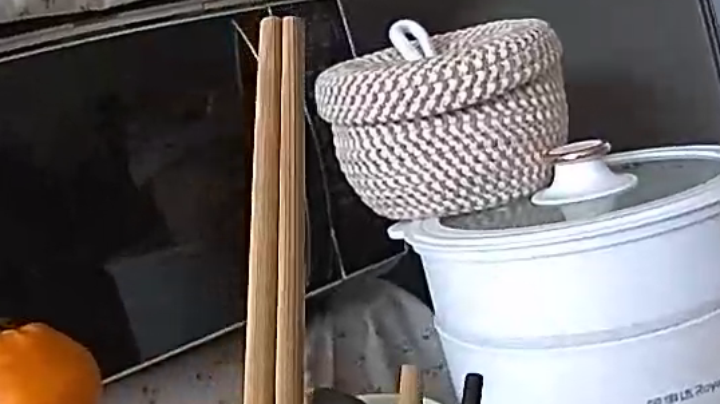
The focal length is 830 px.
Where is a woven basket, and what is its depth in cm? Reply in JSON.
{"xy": [442, 127], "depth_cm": 47.2}
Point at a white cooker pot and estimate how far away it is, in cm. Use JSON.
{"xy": [605, 329], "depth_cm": 40.0}
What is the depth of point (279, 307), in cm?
13.8
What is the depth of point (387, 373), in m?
0.75
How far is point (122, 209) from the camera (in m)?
0.58
